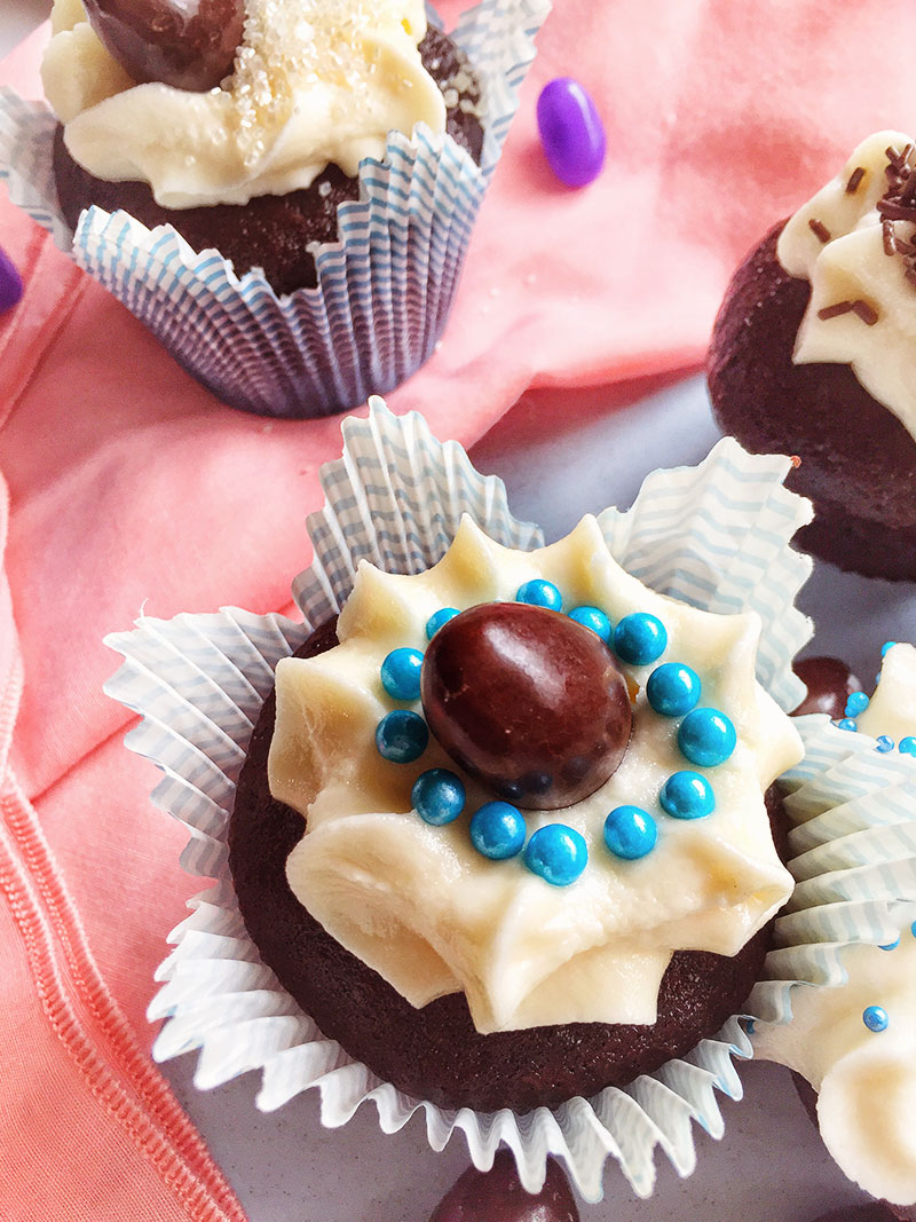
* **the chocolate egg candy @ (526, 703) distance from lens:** 179 mm
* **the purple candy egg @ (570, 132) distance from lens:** 293 mm
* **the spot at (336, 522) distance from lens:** 229 mm
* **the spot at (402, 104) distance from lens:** 248 mm
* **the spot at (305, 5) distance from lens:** 246 mm
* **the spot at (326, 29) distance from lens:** 245 mm
